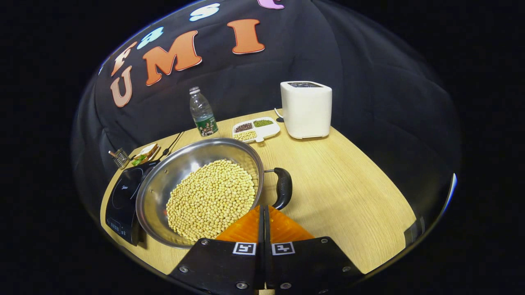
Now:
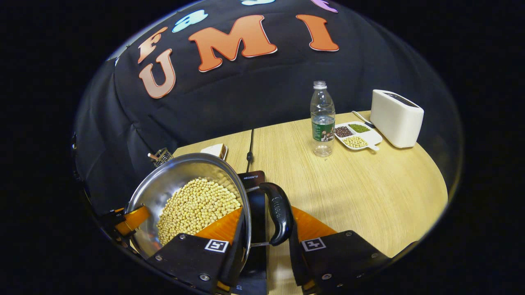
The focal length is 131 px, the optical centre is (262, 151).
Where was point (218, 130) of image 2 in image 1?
[163, 132]
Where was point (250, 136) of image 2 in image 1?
[178, 136]
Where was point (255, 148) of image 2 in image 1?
[174, 145]
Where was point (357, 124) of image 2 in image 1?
[265, 119]
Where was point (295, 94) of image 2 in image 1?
[218, 97]
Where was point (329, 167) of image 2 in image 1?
hidden
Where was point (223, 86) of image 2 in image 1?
[162, 96]
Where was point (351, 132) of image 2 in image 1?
[251, 128]
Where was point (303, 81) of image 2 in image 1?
[225, 84]
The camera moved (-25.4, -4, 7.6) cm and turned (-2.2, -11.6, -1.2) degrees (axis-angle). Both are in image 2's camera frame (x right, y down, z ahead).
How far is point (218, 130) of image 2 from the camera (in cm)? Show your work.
In image 1: (163, 132)
Lens distortion: too large to triangulate
Depth ≈ 67.2 cm
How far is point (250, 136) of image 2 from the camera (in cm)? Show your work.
In image 1: (178, 136)
Lens distortion: too large to triangulate
Depth ≈ 55.6 cm
